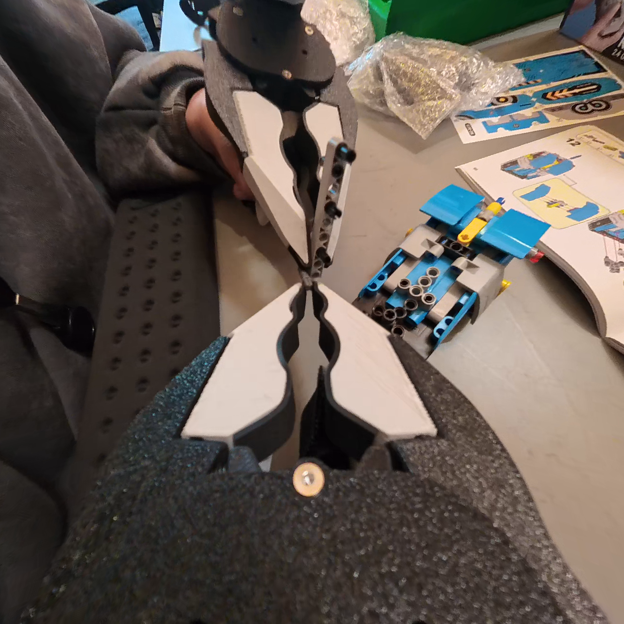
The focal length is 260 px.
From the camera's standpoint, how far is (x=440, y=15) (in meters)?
0.303

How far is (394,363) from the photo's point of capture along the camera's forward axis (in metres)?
0.083

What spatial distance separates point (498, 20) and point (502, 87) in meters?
0.164

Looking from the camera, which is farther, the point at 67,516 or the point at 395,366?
the point at 67,516

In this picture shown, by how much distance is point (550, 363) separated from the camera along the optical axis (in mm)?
168

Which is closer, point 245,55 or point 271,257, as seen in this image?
point 245,55

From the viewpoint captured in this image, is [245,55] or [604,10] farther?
[604,10]

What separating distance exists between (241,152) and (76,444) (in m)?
0.224

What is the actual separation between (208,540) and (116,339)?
206mm

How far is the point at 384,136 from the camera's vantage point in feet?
0.944

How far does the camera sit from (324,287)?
0.415 feet

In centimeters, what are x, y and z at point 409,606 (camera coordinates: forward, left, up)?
(3.8, -1.4, -4.2)

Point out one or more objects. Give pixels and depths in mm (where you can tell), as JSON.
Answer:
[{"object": "green box", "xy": [456, 17], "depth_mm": 310}, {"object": "open instruction booklet", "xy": [574, 219], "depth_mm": 194}, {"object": "sticker sheet", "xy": [557, 91], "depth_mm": 275}, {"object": "small dark pin", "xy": [307, 279]}, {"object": "perforated dark seat", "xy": [152, 304], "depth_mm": 212}]

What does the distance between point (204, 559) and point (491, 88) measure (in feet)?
1.270

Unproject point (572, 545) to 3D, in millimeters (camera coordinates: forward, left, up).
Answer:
(131, -130, -117)

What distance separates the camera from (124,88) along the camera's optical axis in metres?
0.220

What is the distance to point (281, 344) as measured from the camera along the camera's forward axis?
0.305ft

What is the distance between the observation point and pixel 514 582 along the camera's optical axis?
4.0 cm
